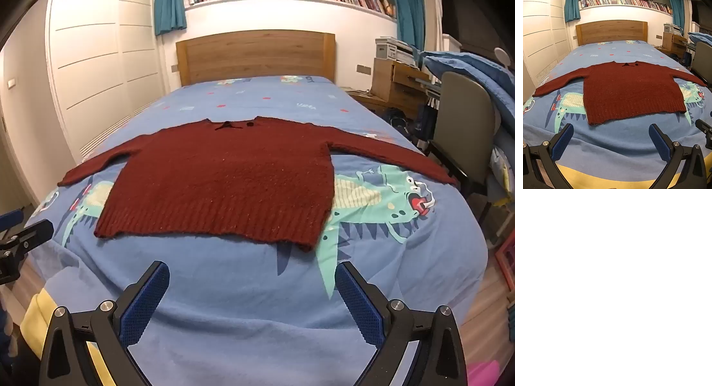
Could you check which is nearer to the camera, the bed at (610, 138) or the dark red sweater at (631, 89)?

The bed.

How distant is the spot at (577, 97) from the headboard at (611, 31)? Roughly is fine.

1.89 metres.

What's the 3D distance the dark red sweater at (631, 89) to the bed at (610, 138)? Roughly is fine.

0.23 metres.

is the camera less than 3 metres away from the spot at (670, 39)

Yes.

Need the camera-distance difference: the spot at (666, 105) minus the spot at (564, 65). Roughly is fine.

-0.42 metres.

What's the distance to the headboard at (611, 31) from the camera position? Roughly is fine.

1.63 metres.

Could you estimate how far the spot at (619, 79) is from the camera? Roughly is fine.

0.45 metres.

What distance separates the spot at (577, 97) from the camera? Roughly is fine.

0.38 metres.

